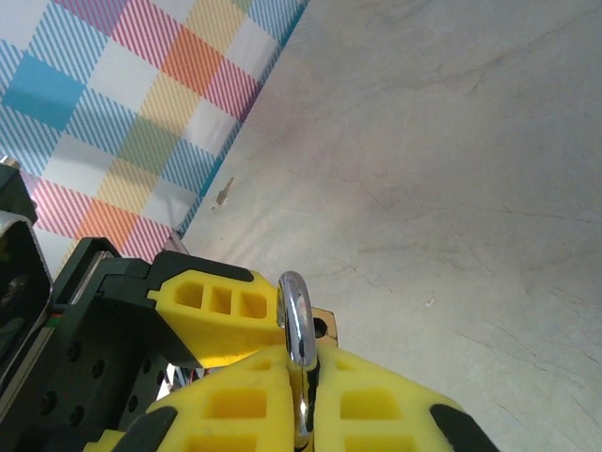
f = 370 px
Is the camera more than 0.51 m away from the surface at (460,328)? Nope.
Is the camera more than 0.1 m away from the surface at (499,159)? Yep.
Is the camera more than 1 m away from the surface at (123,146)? Nope.
